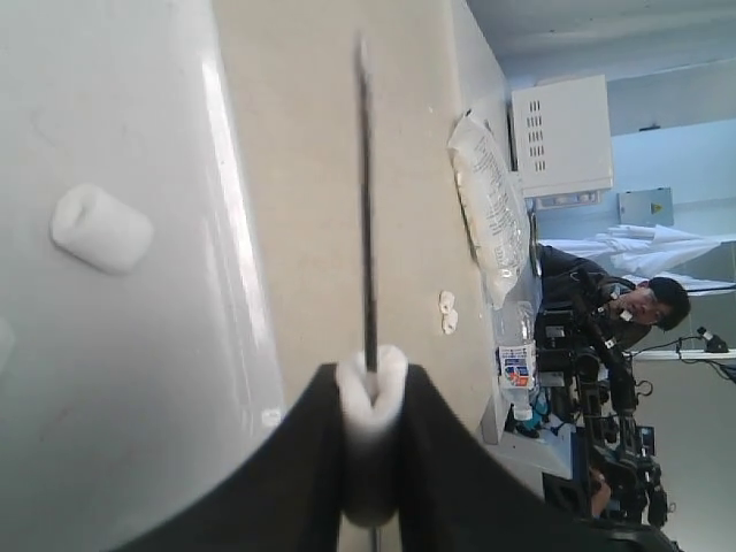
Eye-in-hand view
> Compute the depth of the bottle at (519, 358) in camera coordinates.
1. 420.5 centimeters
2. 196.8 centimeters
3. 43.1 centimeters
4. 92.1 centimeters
4.
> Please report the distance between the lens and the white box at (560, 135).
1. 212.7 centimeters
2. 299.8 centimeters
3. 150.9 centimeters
3.
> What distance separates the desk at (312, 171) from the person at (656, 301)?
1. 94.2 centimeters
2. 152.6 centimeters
2.
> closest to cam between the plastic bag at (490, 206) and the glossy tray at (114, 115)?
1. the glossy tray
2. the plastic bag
1.
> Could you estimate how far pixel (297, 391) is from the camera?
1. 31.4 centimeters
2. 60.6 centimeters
1.
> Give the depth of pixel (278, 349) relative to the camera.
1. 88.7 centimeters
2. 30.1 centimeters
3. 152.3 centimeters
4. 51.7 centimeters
2.
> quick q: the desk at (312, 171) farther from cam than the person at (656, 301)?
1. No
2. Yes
1.
